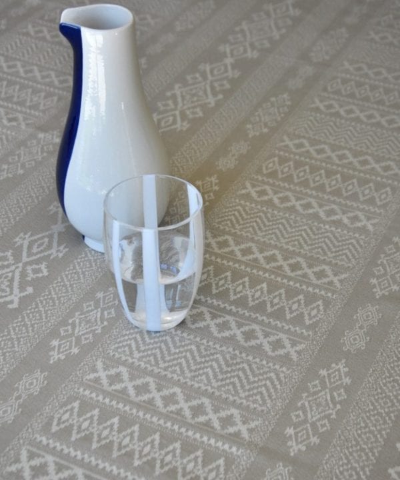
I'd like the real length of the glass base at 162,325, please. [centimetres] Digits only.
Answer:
4.4
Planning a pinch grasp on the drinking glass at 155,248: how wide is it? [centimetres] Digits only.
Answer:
8.2
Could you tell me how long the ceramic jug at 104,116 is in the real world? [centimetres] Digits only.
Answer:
20.9
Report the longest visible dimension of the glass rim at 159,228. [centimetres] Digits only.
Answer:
8.0
